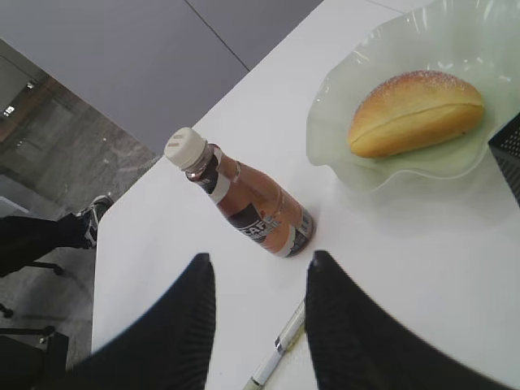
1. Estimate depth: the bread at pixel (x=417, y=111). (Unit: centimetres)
32.4 cm.
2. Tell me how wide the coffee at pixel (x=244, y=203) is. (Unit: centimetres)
4.8 cm.
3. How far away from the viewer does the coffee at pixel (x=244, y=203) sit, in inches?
13.6 in.
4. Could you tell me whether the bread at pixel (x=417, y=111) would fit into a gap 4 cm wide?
No.
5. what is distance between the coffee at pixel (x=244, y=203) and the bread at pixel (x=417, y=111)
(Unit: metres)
0.162 m.
